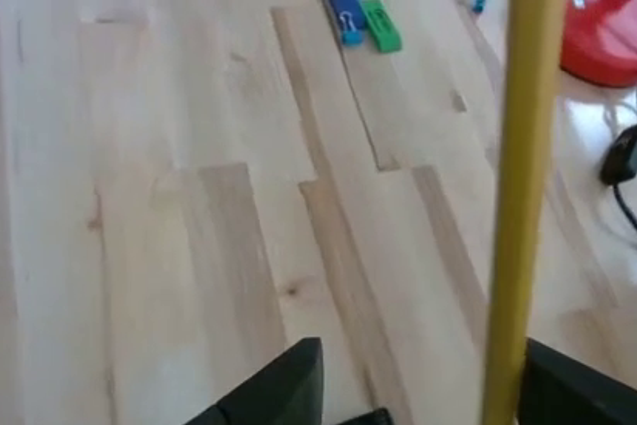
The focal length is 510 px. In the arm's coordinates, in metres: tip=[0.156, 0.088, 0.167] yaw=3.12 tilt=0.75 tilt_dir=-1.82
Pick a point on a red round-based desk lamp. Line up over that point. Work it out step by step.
Red round-based desk lamp: pixel (616, 25)
Where the gripper would land: (327, 421)
Offset right in the image: about 0.236 m
Offset up in the image: about 0.336 m
Image right, in the arm's axes = (cos(yaw), sin(yaw)) = (cos(3.12), sin(3.12)) = (-1.000, 0.022)
Image up, in the arm's axes = (-sin(yaw), cos(yaw)) = (-0.022, -1.000)
Move = offset right * image right + offset up * image up = 0.236 * (-1.000, 0.022) + 0.336 * (-0.022, -1.000) = (-0.243, -0.331) m
Goal = tip + move = (0.156, 0.088) + (-0.243, -0.331) = (-0.087, -0.243) m
Distance to move = sqrt((-0.243)^2 + (-0.331)^2) = 0.411 m
Already lined up (within 0.02 m)? 0.411 >= 0.02, so no
